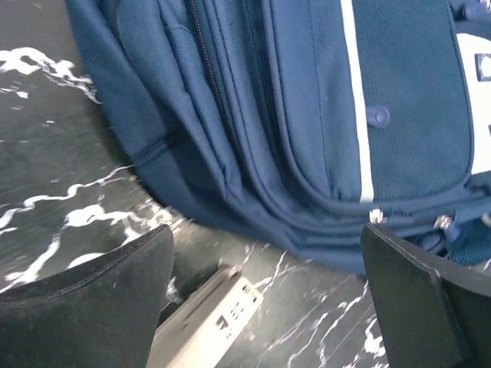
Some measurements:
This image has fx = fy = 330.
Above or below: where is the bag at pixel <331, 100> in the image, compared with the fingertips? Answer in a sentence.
In the image, the bag at pixel <331, 100> is above the fingertips.

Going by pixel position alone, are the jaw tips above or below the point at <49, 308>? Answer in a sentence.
In the image, the jaw tips are above the point at <49, 308>.

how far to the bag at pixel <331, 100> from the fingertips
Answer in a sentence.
I'd put it at 9.3 centimetres.

